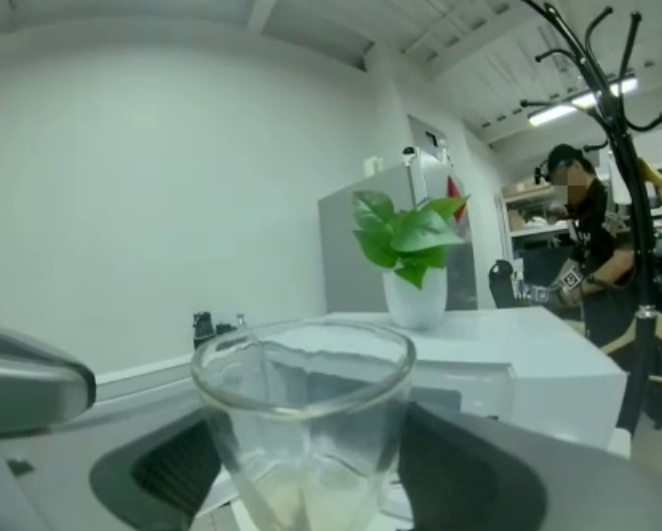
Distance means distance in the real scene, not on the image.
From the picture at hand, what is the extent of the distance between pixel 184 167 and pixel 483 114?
3.447 meters

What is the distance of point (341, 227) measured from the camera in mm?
1048

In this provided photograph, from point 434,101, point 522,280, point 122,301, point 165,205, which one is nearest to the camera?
point 122,301

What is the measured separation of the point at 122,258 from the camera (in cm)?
74.3

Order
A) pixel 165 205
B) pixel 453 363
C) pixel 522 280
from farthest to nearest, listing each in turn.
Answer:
pixel 522 280 → pixel 165 205 → pixel 453 363

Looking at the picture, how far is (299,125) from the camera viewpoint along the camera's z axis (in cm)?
127.4

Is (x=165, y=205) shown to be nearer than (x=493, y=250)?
Yes

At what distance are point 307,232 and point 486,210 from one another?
243.1 cm

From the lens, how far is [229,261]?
984mm

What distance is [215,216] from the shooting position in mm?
969

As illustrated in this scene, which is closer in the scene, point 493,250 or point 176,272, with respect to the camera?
point 176,272

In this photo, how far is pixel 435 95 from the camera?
6.045 feet

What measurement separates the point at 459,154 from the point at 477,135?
159.7 cm

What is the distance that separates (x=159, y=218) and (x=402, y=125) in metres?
1.512

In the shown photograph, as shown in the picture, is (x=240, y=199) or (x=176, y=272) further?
(x=240, y=199)

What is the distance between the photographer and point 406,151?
1014mm

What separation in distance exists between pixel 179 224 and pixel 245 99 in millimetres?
768

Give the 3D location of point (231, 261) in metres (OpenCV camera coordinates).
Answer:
(-0.430, -0.020, 0.988)

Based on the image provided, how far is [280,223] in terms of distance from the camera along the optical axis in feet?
3.740

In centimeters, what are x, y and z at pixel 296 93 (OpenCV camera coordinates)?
(-19.2, -104.6, 129.8)

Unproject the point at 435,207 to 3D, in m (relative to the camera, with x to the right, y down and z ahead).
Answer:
(0.139, -0.078, 0.308)

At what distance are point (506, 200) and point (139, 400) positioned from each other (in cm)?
359.8

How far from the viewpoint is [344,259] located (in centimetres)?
103.9
